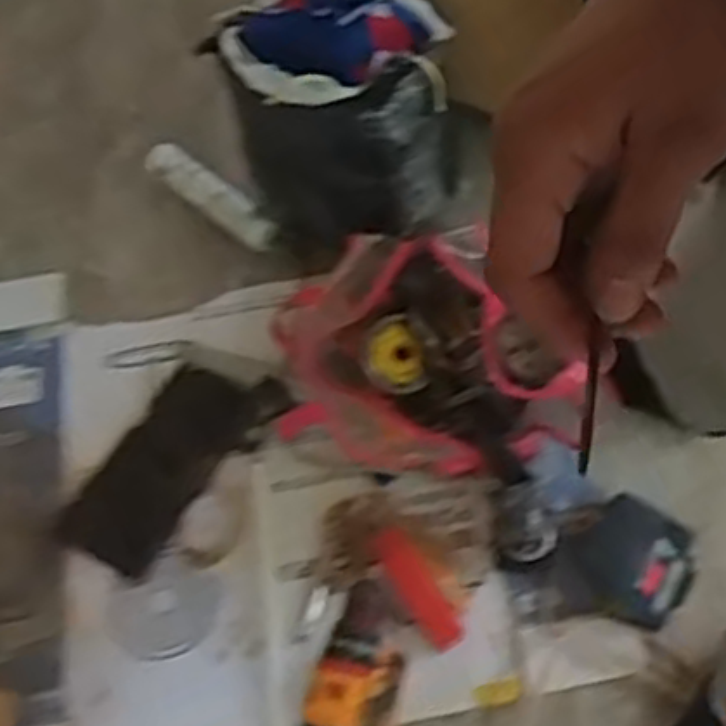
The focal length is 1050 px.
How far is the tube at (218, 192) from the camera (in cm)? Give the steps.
Opposite edges: (151, 148), (274, 244)
Actual size: about 21.9 cm
Size in the image = sqrt((274 - 151)^2 + (244 - 148)^2) = 156 px
Distance = focal length * actual size / size in the image = 1050 * 21.9 / 156 = 147.4 cm
